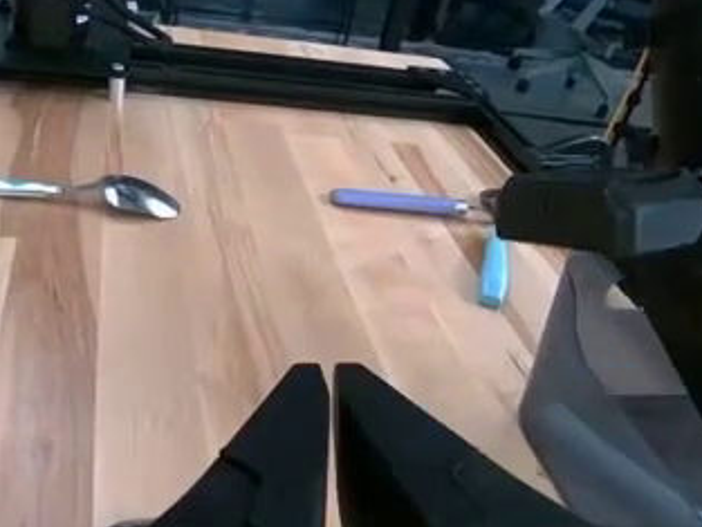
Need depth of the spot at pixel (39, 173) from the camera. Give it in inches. 17.1 inches
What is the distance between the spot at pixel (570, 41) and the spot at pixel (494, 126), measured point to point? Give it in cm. 334.5 centimeters
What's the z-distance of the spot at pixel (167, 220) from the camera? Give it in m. 0.422 meters
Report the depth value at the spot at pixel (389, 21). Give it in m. 2.749 meters
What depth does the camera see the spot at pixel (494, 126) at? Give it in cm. 64.6 centimeters
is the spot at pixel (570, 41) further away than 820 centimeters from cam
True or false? False
